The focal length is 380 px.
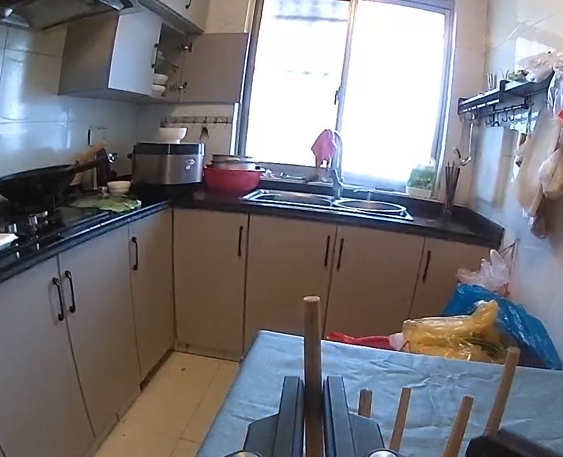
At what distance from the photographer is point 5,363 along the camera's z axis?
0.684 m

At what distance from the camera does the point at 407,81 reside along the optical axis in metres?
1.946

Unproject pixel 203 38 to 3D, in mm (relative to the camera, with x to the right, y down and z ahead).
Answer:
(-467, -1134, 1973)

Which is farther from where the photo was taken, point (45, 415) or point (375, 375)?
point (45, 415)

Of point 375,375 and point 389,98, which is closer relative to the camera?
point 375,375

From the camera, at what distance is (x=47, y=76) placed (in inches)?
51.60

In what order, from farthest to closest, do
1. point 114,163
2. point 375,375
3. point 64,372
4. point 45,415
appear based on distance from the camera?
1. point 114,163
2. point 64,372
3. point 45,415
4. point 375,375

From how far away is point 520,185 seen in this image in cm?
110.7

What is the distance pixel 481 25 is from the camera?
67.20 inches

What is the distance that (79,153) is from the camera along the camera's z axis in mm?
1656

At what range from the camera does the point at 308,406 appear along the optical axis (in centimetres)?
10.6

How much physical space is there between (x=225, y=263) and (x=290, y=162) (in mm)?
835

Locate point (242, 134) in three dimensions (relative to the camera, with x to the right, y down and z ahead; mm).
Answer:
(-235, -562, 2164)

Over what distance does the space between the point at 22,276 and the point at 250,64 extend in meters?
1.749

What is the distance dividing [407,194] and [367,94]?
0.617 m

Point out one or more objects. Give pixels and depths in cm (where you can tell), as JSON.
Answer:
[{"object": "blue-clothed table", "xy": [549, 406], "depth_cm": 44.7}, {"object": "upright wooden stick", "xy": [312, 345]}]

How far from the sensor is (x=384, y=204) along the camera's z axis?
180.3 cm

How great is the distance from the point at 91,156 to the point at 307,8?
1540 mm
